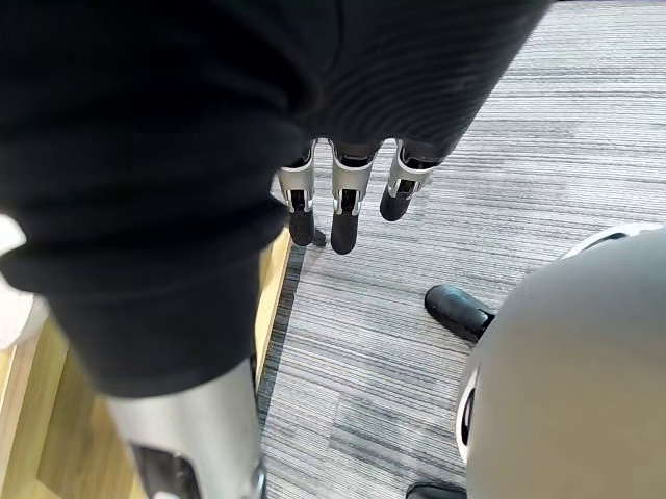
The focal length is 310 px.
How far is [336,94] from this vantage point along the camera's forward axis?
0.06 m

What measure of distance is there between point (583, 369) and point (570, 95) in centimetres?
60.8

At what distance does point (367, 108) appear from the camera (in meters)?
0.06

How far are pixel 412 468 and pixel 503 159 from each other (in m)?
0.55

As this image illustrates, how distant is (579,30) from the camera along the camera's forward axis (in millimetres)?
532

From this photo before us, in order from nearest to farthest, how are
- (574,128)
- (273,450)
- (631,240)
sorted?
(631,240)
(574,128)
(273,450)

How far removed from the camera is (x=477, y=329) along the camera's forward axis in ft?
1.62

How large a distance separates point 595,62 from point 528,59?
0.338 feet

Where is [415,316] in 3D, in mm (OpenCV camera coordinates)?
(162, 100, 557)

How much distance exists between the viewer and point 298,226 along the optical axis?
0.15 meters

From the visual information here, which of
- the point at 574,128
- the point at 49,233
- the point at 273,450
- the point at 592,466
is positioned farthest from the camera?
the point at 273,450

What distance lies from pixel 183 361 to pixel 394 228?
0.57m

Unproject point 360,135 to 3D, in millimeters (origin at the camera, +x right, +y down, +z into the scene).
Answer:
(8, -27, 69)

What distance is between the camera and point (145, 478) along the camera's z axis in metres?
0.06

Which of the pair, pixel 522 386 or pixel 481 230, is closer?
pixel 522 386

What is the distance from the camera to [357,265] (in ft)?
2.00

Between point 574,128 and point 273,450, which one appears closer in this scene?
point 574,128

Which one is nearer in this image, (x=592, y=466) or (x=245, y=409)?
(x=245, y=409)

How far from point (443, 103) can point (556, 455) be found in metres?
0.13

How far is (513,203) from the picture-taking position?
1.735ft

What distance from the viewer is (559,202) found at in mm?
506

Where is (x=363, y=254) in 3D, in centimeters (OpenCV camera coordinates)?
(7.7, -1.1, 61.0)

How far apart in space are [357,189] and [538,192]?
51.6 cm
